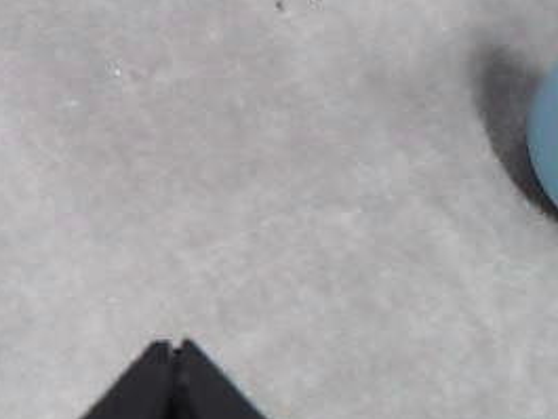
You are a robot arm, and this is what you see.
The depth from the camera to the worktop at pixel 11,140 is 39.0cm.
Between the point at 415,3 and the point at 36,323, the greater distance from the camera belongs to the point at 415,3.
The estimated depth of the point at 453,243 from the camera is 48.8cm.
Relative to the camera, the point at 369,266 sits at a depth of 45.8cm.
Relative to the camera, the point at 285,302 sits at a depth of 43.0cm.
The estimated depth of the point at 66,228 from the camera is 38.9cm.
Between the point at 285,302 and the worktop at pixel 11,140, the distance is 14.0cm.
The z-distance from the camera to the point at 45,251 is 38.2cm.
